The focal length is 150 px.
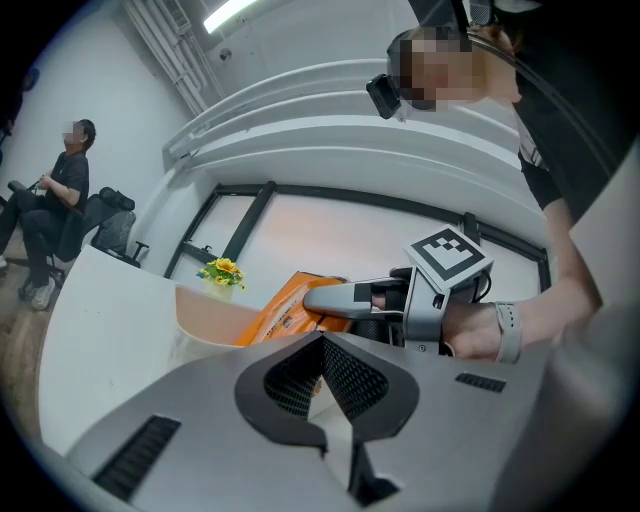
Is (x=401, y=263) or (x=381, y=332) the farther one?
(x=401, y=263)

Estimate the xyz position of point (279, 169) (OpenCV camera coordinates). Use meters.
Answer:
(-0.365, -0.770, 1.200)

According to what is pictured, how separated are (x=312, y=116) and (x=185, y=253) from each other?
186.3cm

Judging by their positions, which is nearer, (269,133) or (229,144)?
(269,133)

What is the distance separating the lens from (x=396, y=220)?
1001 mm

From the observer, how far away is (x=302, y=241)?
1.12 meters

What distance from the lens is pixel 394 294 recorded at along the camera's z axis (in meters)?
0.14

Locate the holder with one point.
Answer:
(205, 314)

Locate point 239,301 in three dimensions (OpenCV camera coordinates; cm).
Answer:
(-63.4, 35.0, 107.0)

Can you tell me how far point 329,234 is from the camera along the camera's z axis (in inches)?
42.75

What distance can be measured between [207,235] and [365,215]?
160.8 cm

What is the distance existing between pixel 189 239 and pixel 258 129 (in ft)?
4.68

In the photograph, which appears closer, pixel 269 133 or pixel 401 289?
pixel 401 289

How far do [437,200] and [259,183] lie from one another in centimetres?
160.7

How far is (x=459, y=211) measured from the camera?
84.3 centimetres

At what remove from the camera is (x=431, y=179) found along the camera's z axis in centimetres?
76.1

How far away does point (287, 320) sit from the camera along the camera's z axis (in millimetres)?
156

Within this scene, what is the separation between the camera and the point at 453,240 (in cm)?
13.5
